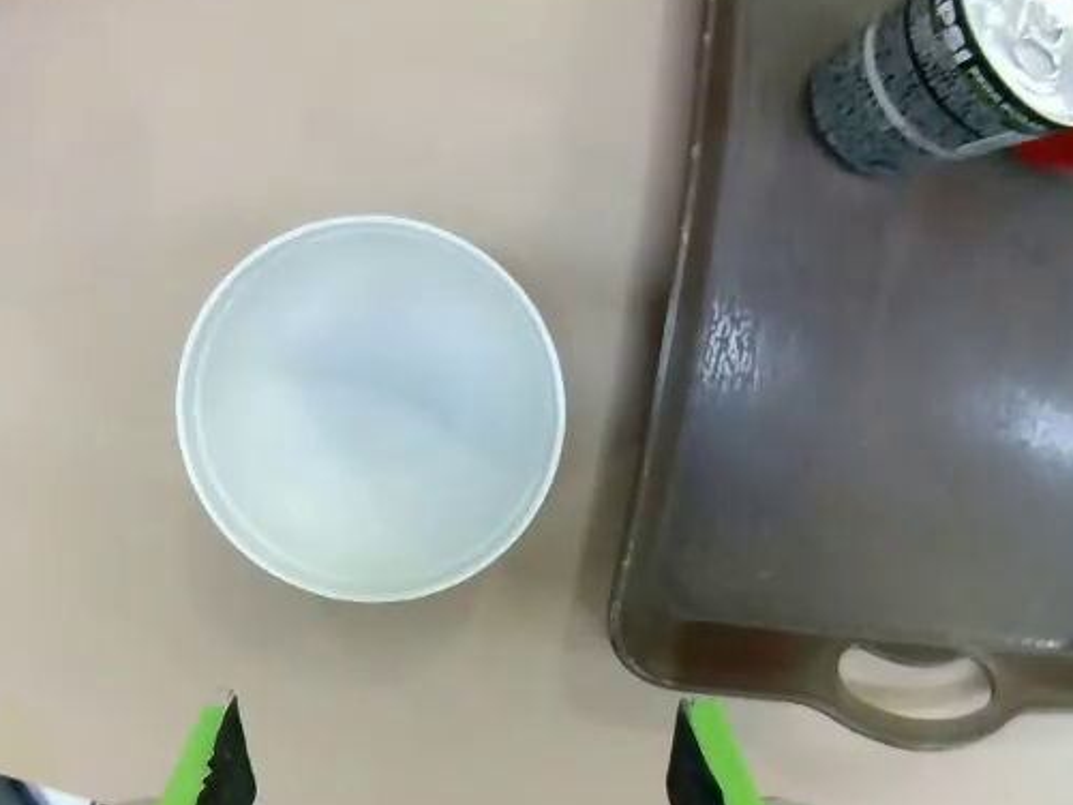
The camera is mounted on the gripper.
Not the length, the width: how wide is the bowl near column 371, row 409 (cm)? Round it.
11 centimeters
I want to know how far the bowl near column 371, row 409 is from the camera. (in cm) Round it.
26 centimeters
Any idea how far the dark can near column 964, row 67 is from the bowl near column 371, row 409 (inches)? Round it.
8 inches
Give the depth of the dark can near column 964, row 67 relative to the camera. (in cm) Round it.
13 centimeters
